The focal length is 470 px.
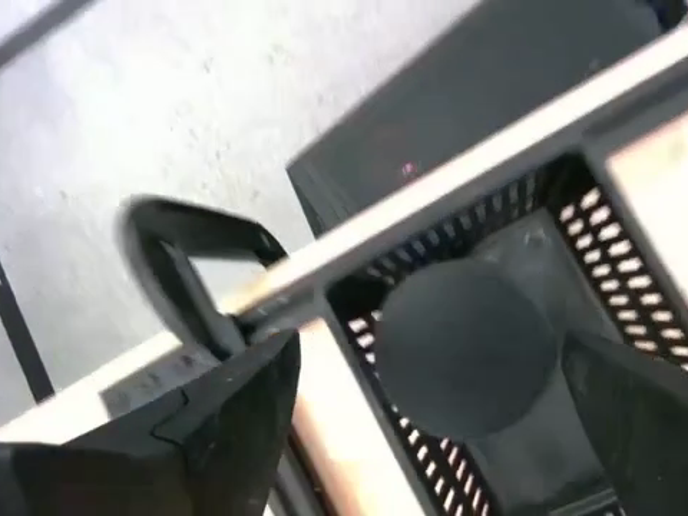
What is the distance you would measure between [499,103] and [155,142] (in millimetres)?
1019

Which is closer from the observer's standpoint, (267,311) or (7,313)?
(267,311)

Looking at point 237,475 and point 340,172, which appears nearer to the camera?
point 237,475

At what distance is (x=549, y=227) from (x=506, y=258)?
2.4cm

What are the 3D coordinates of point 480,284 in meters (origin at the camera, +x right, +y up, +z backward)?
(0.036, -0.007, -0.118)

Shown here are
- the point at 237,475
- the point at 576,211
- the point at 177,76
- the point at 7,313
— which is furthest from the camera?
the point at 7,313

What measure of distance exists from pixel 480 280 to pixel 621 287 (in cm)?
10.3

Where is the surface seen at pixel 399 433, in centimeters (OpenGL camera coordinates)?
(2.1, -6.7, -17.5)

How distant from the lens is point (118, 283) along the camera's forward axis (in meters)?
1.302

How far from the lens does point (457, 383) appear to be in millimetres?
117

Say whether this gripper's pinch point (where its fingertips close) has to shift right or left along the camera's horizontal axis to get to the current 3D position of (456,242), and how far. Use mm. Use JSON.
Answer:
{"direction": "right", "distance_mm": 30}

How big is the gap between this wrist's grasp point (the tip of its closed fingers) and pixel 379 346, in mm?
19

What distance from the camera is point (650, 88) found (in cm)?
17.4

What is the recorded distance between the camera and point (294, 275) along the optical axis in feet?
0.724

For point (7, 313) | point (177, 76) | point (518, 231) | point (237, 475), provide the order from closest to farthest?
point (237, 475), point (518, 231), point (177, 76), point (7, 313)

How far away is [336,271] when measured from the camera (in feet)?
0.671

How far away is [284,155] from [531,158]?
1.037 metres

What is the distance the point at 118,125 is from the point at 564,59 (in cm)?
118.9

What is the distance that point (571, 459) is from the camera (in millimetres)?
197

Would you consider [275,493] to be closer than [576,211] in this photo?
No

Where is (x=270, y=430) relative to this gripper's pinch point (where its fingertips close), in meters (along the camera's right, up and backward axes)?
(-0.034, -0.012, 0.020)

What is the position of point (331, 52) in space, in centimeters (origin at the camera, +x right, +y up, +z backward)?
(-2.8, 50.2, -114.4)

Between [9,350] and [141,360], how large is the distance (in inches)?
57.54

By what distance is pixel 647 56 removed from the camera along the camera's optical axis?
0.594 ft

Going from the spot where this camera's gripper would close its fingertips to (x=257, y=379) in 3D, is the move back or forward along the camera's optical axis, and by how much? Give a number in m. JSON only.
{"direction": "back", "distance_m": 0.026}

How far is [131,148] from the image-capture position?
130.7 centimetres

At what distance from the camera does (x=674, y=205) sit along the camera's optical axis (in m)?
0.186
